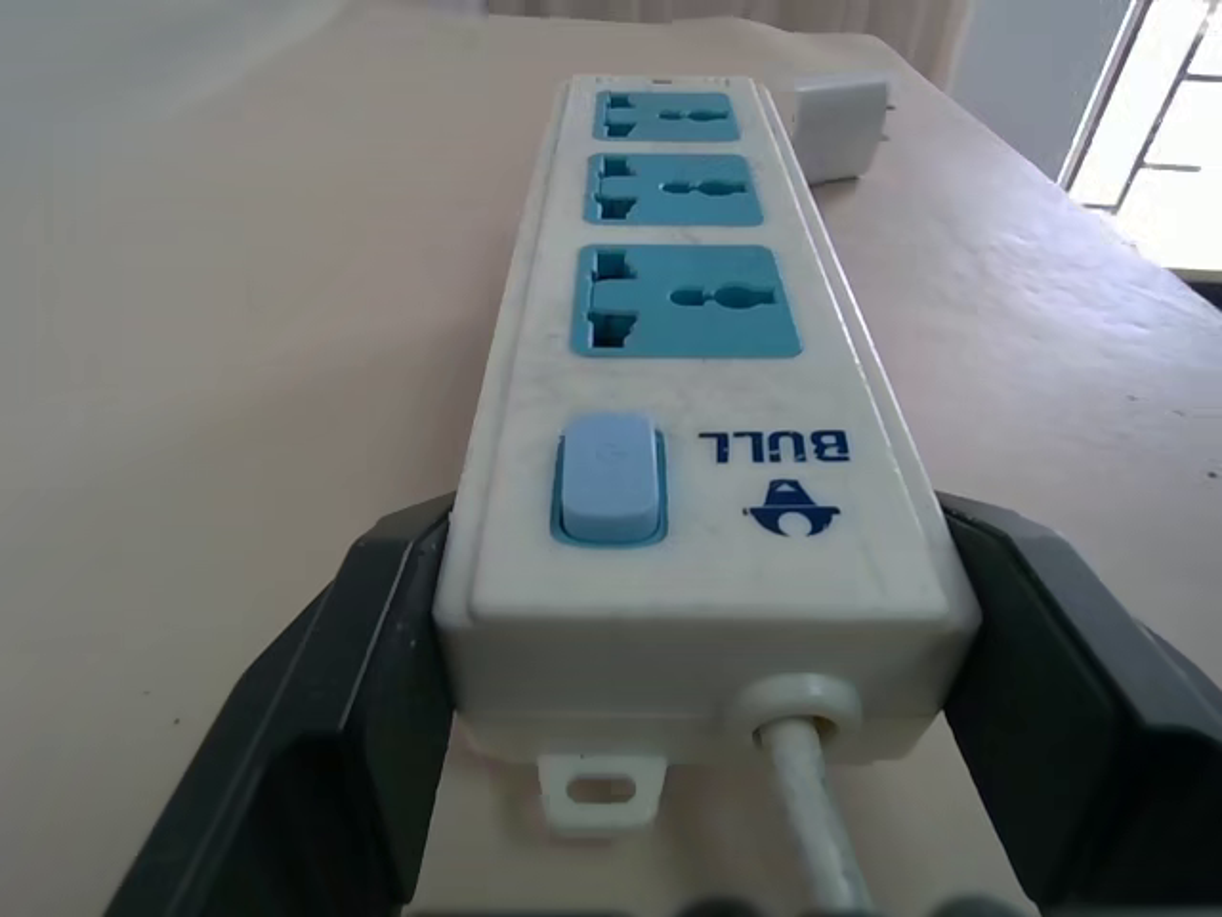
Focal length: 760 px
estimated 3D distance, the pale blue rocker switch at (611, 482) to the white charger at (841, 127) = 24.1 centimeters
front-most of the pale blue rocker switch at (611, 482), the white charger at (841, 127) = The pale blue rocker switch
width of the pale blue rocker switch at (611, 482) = 1.2 centimeters
